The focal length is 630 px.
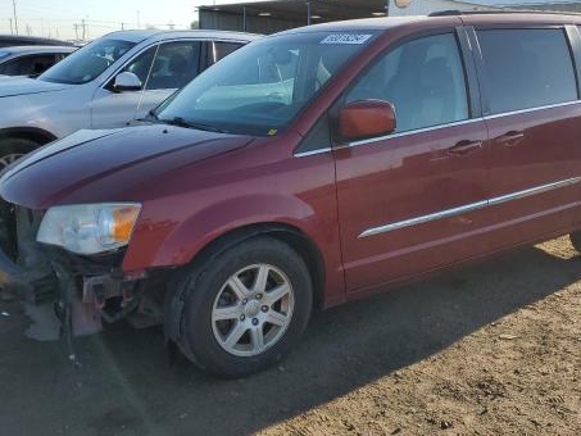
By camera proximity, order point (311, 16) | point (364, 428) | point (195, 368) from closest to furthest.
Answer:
point (364, 428)
point (195, 368)
point (311, 16)

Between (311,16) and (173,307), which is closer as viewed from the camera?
(173,307)

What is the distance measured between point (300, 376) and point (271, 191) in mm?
1029

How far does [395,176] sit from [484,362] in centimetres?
117

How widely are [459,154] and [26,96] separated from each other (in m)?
4.34

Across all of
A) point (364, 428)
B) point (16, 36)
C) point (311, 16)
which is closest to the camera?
point (364, 428)

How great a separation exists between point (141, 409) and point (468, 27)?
3008mm

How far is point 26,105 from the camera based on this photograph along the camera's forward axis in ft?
20.0

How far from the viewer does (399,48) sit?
372 centimetres

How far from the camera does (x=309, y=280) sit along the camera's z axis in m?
3.43

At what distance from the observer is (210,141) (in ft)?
11.2

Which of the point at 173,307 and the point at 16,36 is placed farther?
the point at 16,36

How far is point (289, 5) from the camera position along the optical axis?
2594cm

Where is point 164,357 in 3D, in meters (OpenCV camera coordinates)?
(-0.71, 0.79, 3.64)

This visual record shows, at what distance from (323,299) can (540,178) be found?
187 cm

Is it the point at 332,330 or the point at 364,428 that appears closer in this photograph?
the point at 364,428

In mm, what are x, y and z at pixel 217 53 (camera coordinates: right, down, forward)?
(-805, -1825, 6989)

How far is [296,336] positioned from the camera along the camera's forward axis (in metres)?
3.47

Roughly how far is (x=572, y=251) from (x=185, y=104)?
3.45 m

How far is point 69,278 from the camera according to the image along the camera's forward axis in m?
3.03

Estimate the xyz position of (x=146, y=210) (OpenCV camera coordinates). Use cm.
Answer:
(-67, -3, 300)

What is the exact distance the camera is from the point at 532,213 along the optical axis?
14.2 ft

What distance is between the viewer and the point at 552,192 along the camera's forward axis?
14.4 ft
